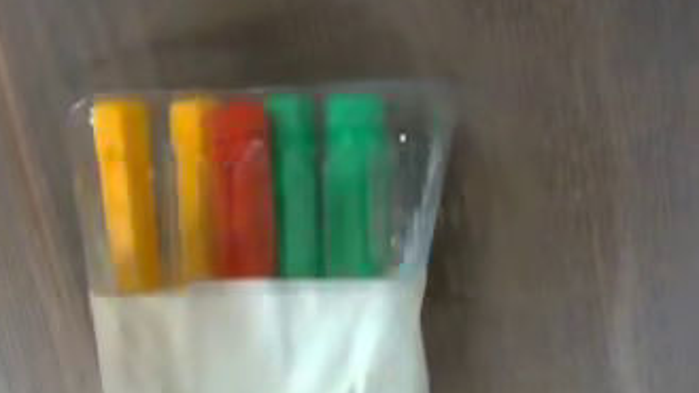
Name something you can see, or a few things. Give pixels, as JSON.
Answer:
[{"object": "small clear box", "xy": [262, 311]}]

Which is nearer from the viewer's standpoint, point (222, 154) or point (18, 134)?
point (222, 154)

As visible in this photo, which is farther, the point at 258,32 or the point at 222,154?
the point at 258,32

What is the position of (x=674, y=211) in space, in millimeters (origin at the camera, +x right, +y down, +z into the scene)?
(71, 3, 164)

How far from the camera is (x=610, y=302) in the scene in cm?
16.7

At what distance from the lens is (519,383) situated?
16.8 centimetres

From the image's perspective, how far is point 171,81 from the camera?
0.483 ft

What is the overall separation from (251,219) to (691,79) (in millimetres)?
101

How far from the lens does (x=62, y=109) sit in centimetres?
14.6

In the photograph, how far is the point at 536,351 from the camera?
16.7 cm

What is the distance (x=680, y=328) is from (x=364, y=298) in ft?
0.275

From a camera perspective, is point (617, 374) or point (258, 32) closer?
point (258, 32)

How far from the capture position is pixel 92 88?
146 millimetres

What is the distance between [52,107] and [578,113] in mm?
116

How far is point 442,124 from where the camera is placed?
0.508 ft

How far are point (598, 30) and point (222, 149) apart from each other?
8.6 cm

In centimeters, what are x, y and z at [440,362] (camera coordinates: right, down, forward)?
(2.0, 3.8, 16.4)

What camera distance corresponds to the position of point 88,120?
14.4 centimetres
